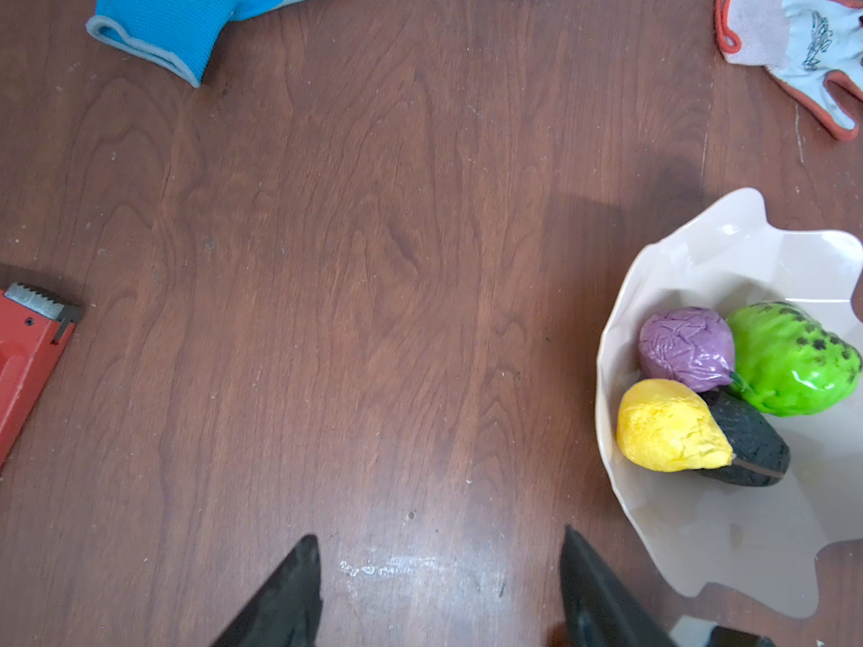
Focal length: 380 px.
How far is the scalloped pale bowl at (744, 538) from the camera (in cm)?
24.7
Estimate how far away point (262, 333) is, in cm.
24.5
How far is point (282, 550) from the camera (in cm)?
23.8
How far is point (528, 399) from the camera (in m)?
0.28
